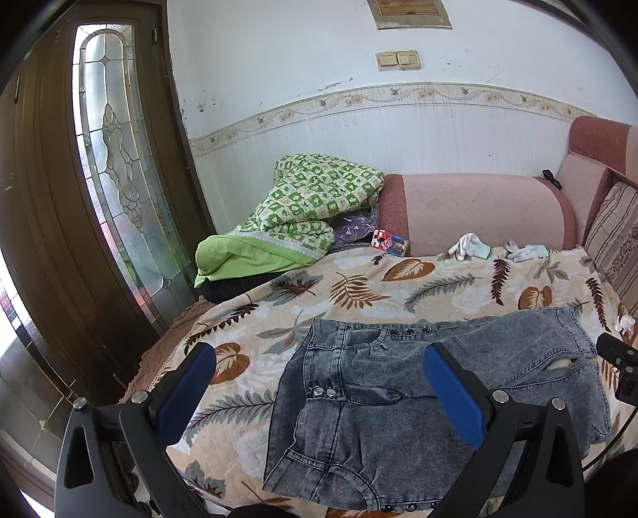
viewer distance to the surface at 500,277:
0.533m
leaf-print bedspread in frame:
yes
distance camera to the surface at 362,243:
0.804m
